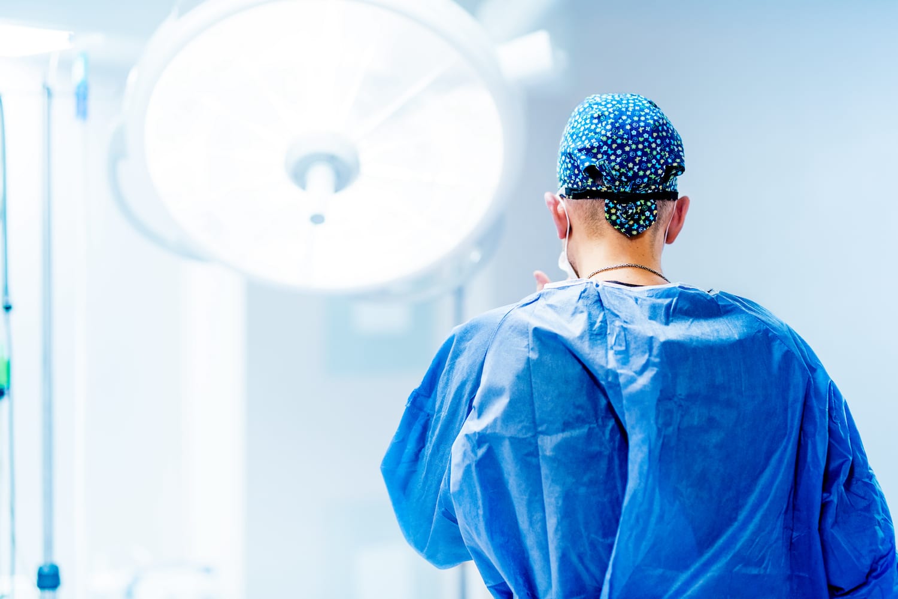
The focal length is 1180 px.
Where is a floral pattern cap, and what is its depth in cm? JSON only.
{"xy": [621, 158], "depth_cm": 161.7}
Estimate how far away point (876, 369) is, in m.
2.387
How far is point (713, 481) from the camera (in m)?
1.548
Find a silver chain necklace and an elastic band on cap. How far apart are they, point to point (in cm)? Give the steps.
Silver chain necklace: at (628, 267), depth: about 162.6 cm
Elastic band on cap: at (618, 195), depth: about 162.6 cm
Offset across the image: about 10.0 cm
Depth offset = 162.6 - 162.6 = 0.0 cm
Straight-line distance = sqrt(offset across the image^2 + depth offset^2) = sqrt(10.0^2 + 0.0^2) = 10.0 cm
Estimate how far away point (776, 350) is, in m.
1.579
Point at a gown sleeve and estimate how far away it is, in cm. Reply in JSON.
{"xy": [433, 447], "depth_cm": 166.1}
